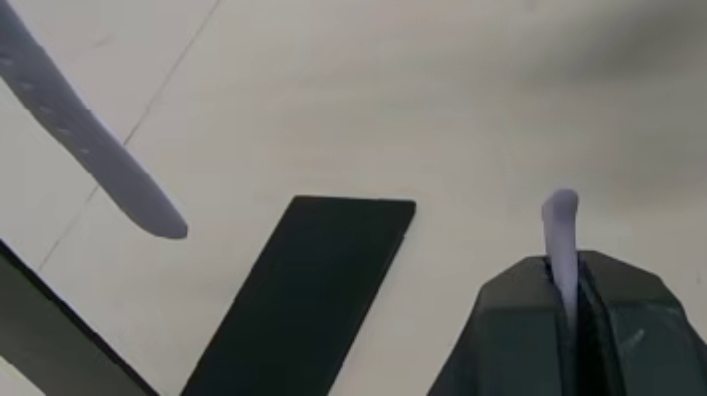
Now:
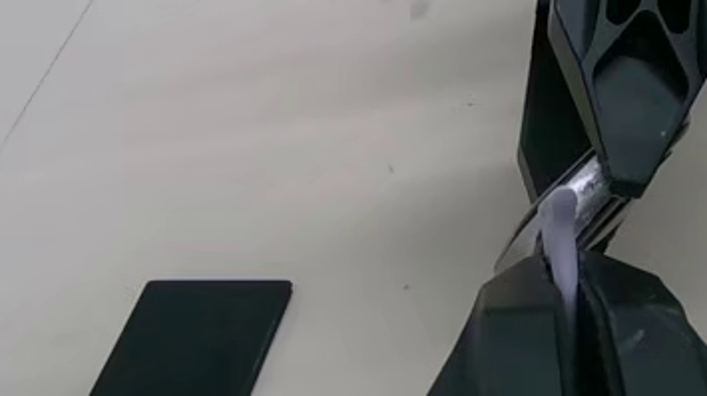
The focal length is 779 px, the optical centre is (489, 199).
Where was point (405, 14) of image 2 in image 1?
out of view
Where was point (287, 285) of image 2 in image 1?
[412, 205]
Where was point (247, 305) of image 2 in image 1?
[378, 219]
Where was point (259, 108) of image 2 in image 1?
[386, 68]
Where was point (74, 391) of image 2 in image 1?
[232, 277]
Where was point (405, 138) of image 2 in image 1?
[512, 98]
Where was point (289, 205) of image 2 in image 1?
[412, 146]
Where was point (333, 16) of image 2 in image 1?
out of view
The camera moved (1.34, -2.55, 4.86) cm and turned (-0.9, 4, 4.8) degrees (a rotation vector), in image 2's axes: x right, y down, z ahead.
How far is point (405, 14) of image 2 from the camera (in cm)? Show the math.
Match in image 1: out of view, so can't triangulate
Depth ≈ 32.8 cm
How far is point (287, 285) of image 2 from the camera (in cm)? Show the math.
Match in image 1: (412, 205)
Lens distortion: small
With the camera's turn undone = (412, 205) rotated by (0.9, -4, -4.8) degrees = (357, 202)
Disparity in y = 202 − 285 = -83 px
Pixels from centre = 202 − 199 = 3 px
Depth = (focal length × move down − pixels from centre × move ahead) ÷ disparity = (779 × (-2.55) − 3 × 4.86) ÷ (-83) = (-1986.45 − 14.58) ÷ (-83) = -2001.03 ÷ (-83) = 24.1 cm
